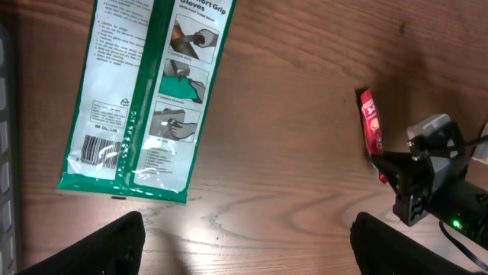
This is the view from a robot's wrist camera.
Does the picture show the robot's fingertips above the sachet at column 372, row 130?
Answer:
No.
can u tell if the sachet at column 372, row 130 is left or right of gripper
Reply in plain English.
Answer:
To grasp the sachet at column 372, row 130, the jaws have to slide right.
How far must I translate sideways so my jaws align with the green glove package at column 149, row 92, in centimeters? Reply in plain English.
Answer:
Taken left-right from the claw, the green glove package at column 149, row 92 is located 10.5cm left.
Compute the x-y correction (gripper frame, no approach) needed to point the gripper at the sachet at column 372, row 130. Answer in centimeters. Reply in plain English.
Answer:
Aligning the claw with the sachet at column 372, row 130 in the gripper frame takes 18.9cm right and 8.0cm down.
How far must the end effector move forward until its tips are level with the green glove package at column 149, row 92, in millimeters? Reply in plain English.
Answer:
Projected onto the approach axis, the distance from the fingertips to the green glove package at column 149, row 92 comes to 192mm.
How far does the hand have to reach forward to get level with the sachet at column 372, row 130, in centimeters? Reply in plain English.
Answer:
Along the tool axis, the sachet at column 372, row 130 sits beyond the tool tip by 26.6cm.
